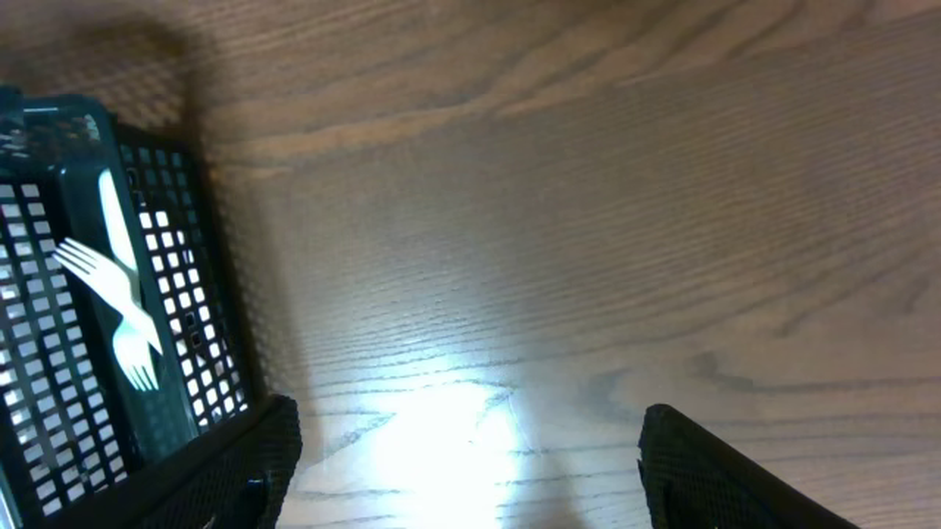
Operator question: is the black basket located at <86, 428> to the gripper's left in this view? Write 1 for yes and 0 for no.
1
Left or right: which way must the jaws travel to line up with the white fork? Use a full sentence.
Measured against the claw, the white fork lies left.
